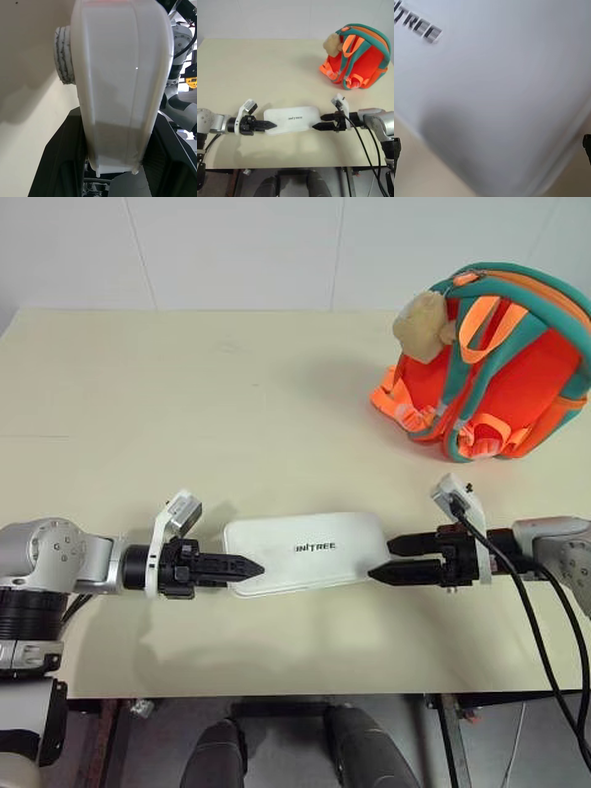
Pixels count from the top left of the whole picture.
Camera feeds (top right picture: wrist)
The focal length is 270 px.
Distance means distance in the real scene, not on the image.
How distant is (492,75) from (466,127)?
21mm

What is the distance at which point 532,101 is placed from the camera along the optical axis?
3.50 inches

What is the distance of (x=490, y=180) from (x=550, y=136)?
0.024m

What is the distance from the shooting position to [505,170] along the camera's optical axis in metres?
0.087

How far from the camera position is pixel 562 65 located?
0.289 ft

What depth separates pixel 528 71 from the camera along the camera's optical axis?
92 millimetres

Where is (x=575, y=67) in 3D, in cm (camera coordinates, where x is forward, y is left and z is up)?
(8.7, -2.5, 0.9)

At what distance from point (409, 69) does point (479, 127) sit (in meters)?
0.044

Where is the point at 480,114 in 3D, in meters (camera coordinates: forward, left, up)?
(0.095, 0.004, -0.006)

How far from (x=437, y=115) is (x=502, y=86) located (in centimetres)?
2.8

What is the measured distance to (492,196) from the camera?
0.088 meters

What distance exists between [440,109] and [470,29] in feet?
0.110

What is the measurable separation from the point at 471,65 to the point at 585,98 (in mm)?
42

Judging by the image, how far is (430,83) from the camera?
10.9 centimetres

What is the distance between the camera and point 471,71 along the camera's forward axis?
0.337 feet

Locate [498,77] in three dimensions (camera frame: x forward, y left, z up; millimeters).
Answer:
(97, -2, 7)

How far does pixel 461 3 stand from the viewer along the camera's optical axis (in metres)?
0.114

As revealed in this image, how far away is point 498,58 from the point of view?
9.9 cm
